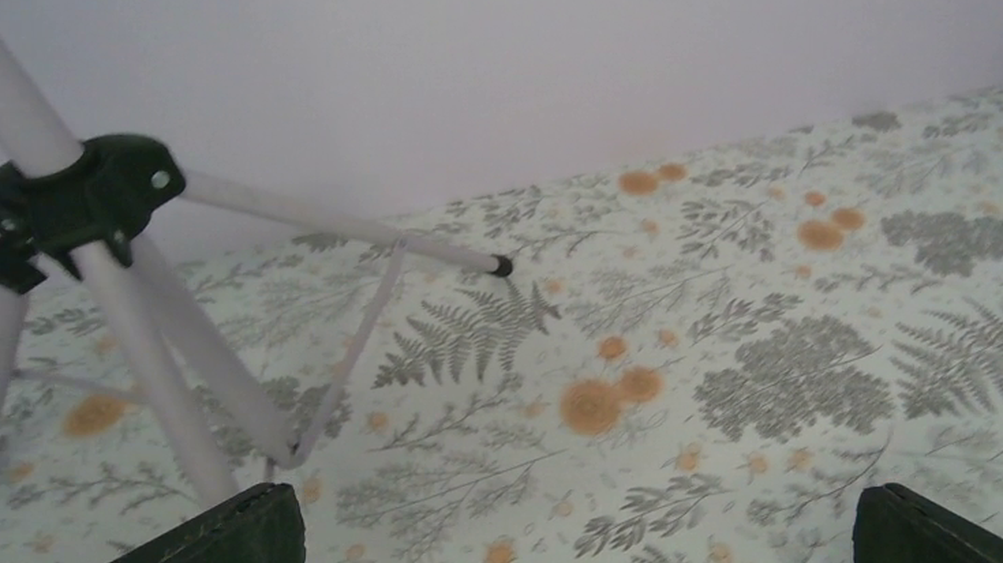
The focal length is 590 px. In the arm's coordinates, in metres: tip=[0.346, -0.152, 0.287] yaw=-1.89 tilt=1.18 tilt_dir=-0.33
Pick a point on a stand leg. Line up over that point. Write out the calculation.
Stand leg: at (109, 282)
Spot straight below the gripper: below the image
Error right in the image: about -0.159 m
Error up in the image: about 0.101 m
Image right, in the arm's axes = (cos(yaw), sin(yaw)) = (cos(-1.89), sin(-1.89)) = (-0.314, -0.949)
Image up, in the arm's axes = (-sin(yaw), cos(yaw)) = (0.949, -0.314)
Move = error right * image right + error up * image up = -0.159 * (-0.314, -0.949) + 0.101 * (0.949, -0.314) = (0.146, 0.119) m
Goal = tip + move = (0.346, -0.152) + (0.146, 0.119) = (0.492, -0.033) m
Length of the move = sqrt(0.146^2 + 0.119^2) = 0.188 m
Already lined up (within 0.02 m)? 0.188 >= 0.02, so no
